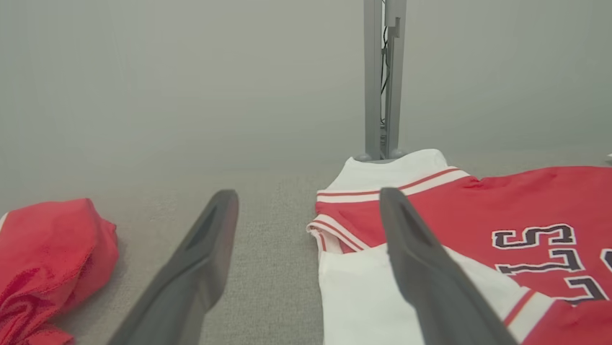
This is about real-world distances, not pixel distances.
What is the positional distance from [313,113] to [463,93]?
0.938 feet

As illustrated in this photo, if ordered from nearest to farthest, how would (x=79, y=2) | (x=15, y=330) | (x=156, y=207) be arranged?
(x=15, y=330)
(x=156, y=207)
(x=79, y=2)

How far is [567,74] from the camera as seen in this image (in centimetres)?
64.1

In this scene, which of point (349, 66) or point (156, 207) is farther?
point (349, 66)

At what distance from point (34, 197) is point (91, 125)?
0.784 feet

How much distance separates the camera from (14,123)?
690 mm

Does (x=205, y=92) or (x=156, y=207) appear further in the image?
(x=205, y=92)

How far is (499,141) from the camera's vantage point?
2.328ft

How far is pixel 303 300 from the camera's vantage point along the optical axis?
0.785ft

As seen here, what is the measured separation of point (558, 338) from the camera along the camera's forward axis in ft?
0.605

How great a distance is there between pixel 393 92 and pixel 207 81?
34.6 centimetres

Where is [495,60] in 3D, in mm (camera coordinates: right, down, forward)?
(346, -204, 633)

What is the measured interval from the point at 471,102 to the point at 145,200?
59.2 centimetres

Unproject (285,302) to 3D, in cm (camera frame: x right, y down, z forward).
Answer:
(-1.4, 8.8, 23.9)

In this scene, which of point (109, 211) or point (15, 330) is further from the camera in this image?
point (109, 211)

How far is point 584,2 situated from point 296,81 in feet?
1.700

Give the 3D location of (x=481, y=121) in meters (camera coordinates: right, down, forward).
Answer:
(0.347, -0.101, 0.689)

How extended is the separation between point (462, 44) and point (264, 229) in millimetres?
522

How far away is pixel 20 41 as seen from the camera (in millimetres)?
615

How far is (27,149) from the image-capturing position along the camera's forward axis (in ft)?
2.346

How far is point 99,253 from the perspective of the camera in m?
0.256

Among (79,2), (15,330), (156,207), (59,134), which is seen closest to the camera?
(15,330)

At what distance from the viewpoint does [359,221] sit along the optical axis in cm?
29.7
